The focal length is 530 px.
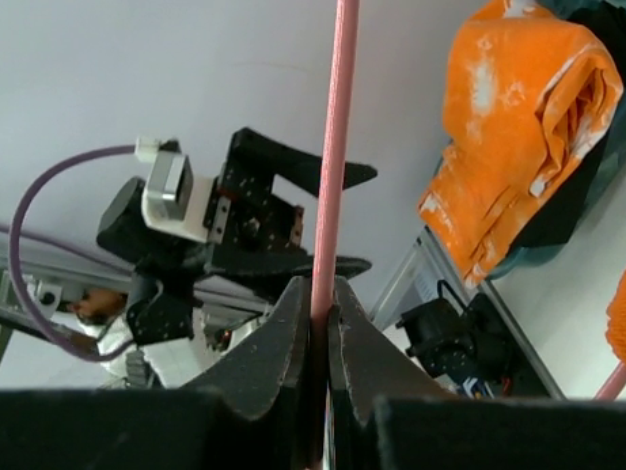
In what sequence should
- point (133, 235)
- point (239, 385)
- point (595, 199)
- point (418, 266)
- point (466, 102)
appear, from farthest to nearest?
1. point (418, 266)
2. point (466, 102)
3. point (595, 199)
4. point (133, 235)
5. point (239, 385)

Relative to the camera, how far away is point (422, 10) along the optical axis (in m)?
0.710

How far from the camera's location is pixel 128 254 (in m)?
0.502

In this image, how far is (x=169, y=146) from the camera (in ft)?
1.369

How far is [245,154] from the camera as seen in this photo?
0.463 metres

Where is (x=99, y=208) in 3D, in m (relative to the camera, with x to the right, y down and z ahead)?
(-0.336, -0.042, 0.848)

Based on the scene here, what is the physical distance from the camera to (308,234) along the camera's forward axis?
924 millimetres

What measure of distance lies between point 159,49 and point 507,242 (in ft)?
1.681

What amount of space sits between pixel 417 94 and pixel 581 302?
37.4 centimetres

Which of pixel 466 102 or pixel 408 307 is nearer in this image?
pixel 466 102

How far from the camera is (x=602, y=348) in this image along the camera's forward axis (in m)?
0.578

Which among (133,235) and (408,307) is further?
(408,307)

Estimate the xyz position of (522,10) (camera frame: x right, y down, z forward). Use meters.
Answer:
(0.261, -0.280, 0.637)

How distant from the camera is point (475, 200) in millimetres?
670

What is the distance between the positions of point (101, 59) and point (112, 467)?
0.771m

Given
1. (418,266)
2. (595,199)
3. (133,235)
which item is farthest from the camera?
(418,266)

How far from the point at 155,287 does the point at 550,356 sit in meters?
0.468

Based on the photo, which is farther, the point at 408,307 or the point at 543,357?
the point at 408,307

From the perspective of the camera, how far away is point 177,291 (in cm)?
52.5

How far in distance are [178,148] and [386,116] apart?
456 mm

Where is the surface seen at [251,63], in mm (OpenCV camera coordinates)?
(-85, -240, 734)

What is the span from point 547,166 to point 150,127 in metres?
0.542

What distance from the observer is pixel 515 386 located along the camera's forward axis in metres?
0.679
